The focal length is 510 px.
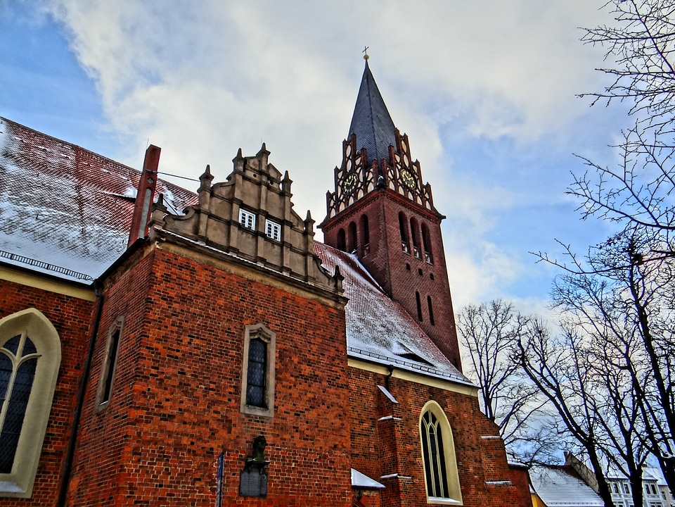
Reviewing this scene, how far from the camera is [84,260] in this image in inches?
425

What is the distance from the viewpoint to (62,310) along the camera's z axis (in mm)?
9852

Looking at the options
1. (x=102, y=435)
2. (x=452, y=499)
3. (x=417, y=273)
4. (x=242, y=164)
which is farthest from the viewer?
(x=417, y=273)

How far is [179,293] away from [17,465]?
3733 mm

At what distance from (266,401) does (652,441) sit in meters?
9.12

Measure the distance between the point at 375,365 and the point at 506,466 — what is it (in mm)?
5925

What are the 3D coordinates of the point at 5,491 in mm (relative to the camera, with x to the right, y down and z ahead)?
(-5179, 3718, 7895)

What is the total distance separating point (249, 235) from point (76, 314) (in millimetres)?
3784

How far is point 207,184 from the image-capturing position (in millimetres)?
10773

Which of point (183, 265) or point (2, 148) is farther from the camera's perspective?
point (2, 148)

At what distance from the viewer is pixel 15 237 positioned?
10.1 metres

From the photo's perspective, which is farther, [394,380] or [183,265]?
[394,380]

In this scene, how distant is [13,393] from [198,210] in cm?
460

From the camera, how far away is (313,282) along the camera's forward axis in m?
12.0

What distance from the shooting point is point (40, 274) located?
955 centimetres

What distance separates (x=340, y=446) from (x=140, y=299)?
508 centimetres

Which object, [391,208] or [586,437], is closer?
[586,437]

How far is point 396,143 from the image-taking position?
27.9m

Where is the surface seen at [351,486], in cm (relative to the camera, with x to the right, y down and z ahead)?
(31, 494, 1072)

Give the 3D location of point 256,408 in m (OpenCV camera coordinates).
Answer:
(-1.51, 2.90, 9.51)

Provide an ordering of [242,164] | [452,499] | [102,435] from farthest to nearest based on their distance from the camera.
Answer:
[452,499], [242,164], [102,435]

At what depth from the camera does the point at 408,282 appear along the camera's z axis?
875 inches

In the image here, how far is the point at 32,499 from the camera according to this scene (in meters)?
8.11
